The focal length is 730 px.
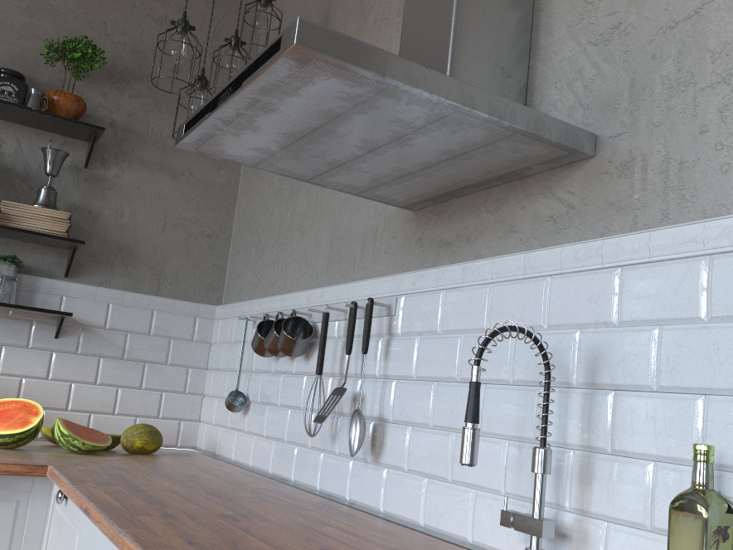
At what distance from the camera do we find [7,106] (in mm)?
2953

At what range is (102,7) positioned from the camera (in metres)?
3.38

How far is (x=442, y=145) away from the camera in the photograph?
5.28 ft

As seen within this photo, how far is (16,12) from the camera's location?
3191mm

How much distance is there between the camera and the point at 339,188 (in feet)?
6.65

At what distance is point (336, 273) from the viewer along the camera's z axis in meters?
2.55

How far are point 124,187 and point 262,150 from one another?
5.84 feet

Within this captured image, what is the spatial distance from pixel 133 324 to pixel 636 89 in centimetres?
244

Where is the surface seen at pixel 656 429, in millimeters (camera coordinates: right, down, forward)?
(505, 269, 1266)

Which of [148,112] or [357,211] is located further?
[148,112]

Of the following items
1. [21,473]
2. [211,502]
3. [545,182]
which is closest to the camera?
[545,182]

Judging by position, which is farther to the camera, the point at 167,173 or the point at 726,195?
the point at 167,173

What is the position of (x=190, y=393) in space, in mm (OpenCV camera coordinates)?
(-804, 542, 3367)

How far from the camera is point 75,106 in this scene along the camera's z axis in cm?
309

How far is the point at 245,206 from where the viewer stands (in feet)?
11.5

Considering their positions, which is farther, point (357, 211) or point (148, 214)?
point (148, 214)

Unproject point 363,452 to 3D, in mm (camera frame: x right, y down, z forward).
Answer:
(-8, 507, 2091)

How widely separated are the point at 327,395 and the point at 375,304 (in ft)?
1.42

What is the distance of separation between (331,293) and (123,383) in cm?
128

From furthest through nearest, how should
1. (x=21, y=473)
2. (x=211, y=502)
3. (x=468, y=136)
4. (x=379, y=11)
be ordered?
(x=379, y=11) → (x=21, y=473) → (x=211, y=502) → (x=468, y=136)

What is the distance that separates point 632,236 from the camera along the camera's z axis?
1394 millimetres

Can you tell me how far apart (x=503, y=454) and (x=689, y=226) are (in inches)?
24.7

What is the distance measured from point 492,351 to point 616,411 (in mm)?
384
